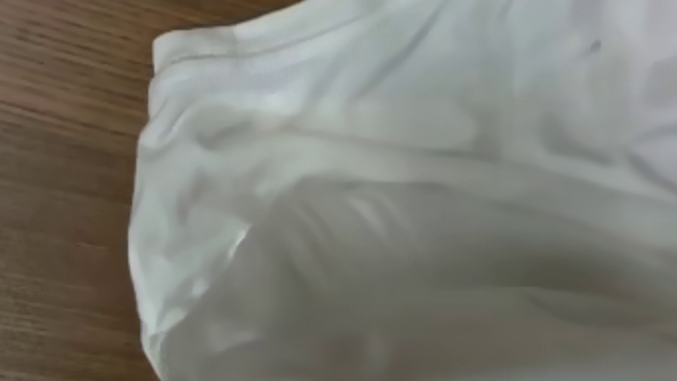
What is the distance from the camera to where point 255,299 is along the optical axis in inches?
8.66

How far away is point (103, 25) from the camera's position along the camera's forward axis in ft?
0.665

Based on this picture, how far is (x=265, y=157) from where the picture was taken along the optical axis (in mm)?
214

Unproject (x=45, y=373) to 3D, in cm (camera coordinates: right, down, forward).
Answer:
(-10.2, 6.4, 21.9)

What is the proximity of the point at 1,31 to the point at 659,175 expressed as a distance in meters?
0.236

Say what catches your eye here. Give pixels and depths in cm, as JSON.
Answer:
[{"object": "fabric", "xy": [563, 199], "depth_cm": 24.4}]

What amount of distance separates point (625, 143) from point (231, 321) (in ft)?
0.515

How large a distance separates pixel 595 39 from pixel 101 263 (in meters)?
0.189

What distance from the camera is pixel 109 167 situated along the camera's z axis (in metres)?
0.211

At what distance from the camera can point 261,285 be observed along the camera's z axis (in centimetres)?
22.0

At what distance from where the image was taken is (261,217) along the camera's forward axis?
8.57 inches

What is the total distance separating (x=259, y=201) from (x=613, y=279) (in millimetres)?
141

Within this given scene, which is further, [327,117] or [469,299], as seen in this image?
[469,299]

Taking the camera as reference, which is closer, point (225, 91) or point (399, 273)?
point (225, 91)

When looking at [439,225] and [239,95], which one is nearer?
[239,95]

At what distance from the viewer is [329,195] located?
0.727 ft

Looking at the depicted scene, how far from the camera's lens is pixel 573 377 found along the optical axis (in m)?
0.252

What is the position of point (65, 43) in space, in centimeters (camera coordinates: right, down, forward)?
(-8.6, -4.6, 20.1)
